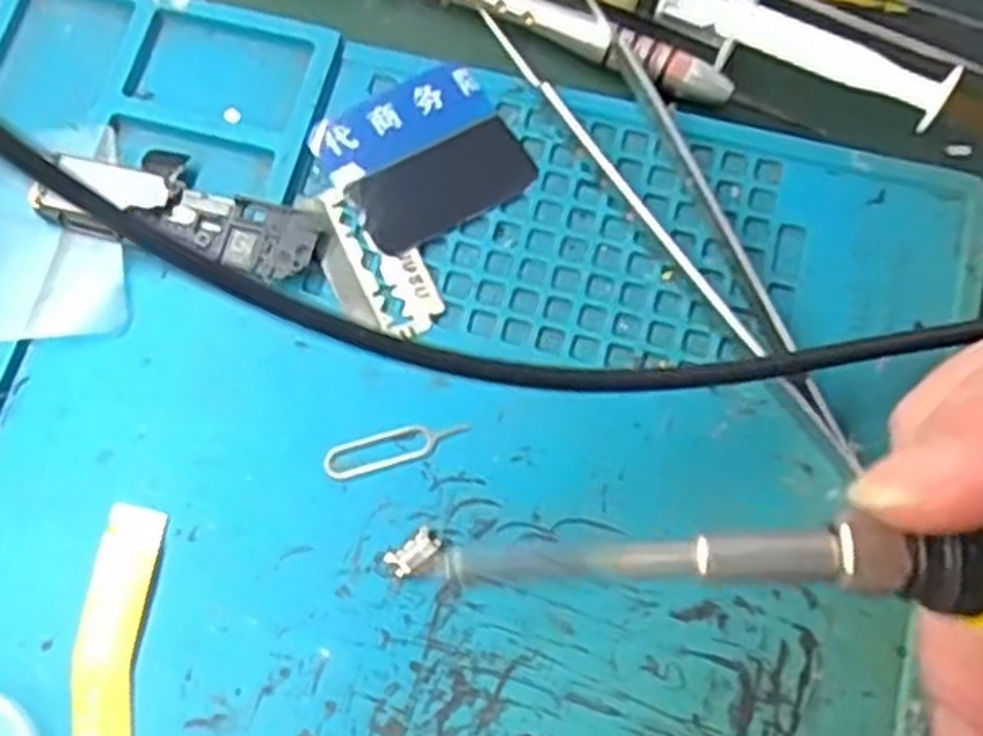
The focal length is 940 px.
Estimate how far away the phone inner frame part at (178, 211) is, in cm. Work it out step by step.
Opposite edges: (33, 183), (316, 260)
Actual span: about 7.0 cm
Span in the image = sqrt((316 - 33)^2 + (260 - 183)^2) = 293 px
Distance = focal length * actual span / span in the image = 940 * 7.0 / 293 = 22.5 cm
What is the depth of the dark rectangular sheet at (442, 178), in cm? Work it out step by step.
Opposite edges: (365, 229), (525, 148)
Actual span: about 4.3 cm
Span in the image = sqrt((525 - 365)^2 + (229 - 148)^2) = 179 px
Distance = focal length * actual span / span in the image = 940 * 4.3 / 179 = 22.6 cm
